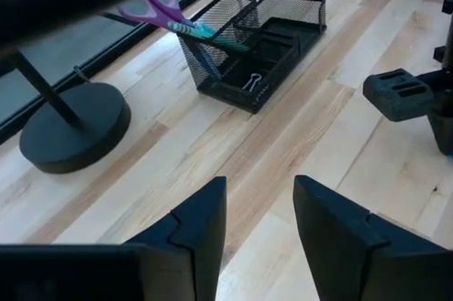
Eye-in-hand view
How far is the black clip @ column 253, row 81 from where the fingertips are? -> About 318 mm straight-line.
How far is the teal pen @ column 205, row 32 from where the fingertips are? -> About 295 mm straight-line.
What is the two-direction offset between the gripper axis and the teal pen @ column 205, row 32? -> Move 47 mm left and 55 mm up.
